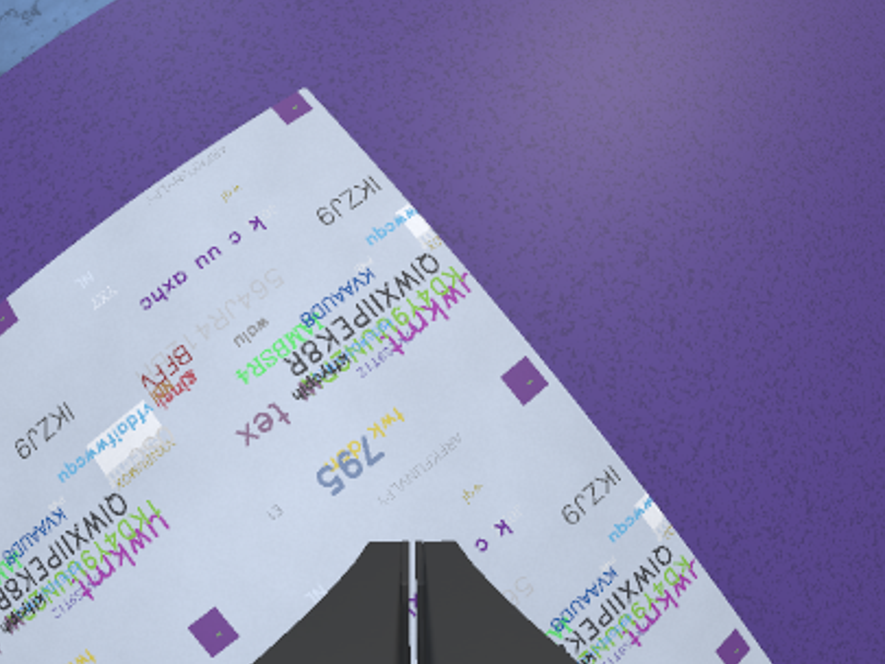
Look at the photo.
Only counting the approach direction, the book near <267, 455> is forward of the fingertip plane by 3.1 cm.
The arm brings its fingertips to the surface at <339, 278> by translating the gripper 1.7 cm left, 5.4 cm up and 4.5 cm forward.
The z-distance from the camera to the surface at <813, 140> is 21.8 cm.
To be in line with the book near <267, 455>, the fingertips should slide 3.2 cm left.
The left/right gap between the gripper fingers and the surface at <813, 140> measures 16.6 cm right.
